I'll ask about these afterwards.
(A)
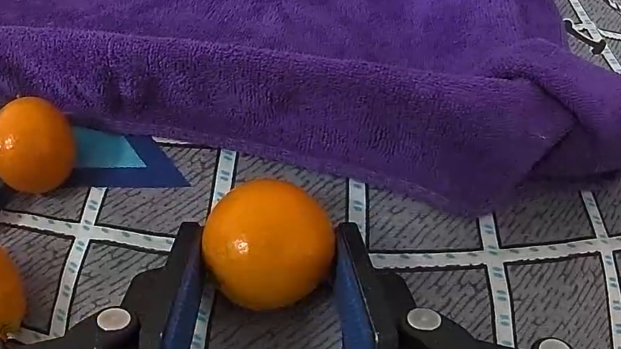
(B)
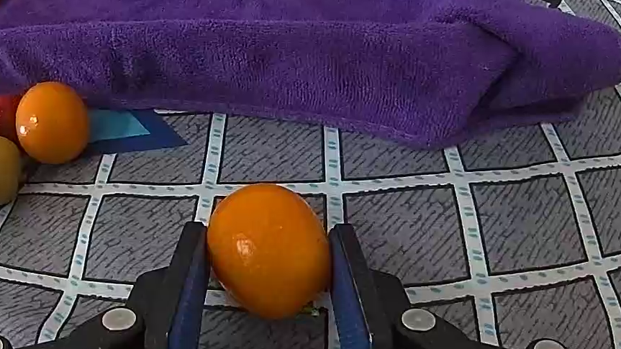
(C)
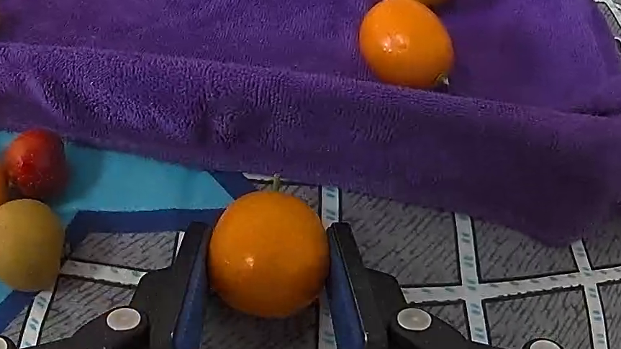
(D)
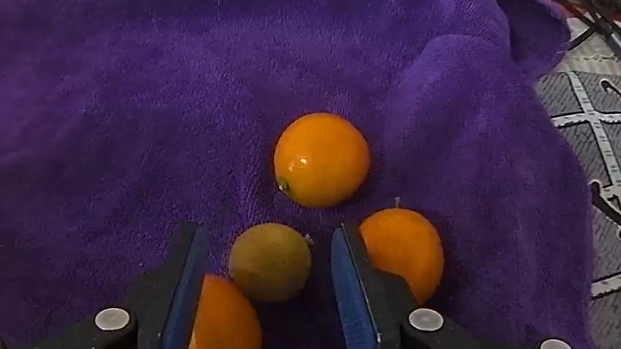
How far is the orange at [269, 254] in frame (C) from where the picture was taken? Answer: 0.099 metres
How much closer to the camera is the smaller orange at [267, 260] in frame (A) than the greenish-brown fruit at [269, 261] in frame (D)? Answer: 0.030 metres
